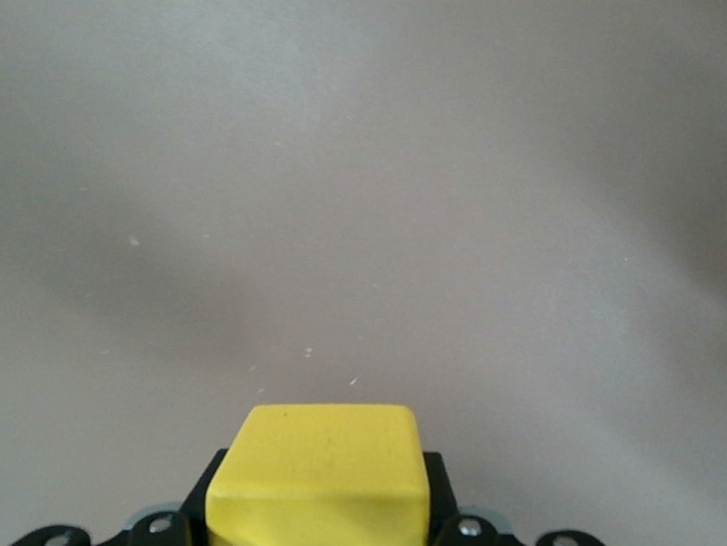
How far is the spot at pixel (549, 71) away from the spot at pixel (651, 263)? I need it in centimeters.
12.5
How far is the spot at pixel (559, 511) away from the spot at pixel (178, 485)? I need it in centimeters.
23.7
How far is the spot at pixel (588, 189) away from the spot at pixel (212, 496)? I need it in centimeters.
26.8
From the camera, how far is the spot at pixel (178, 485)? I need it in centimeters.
32.4
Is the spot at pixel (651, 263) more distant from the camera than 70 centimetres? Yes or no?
No
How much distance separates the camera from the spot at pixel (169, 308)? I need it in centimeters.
31.2
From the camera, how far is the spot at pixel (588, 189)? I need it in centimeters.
30.4
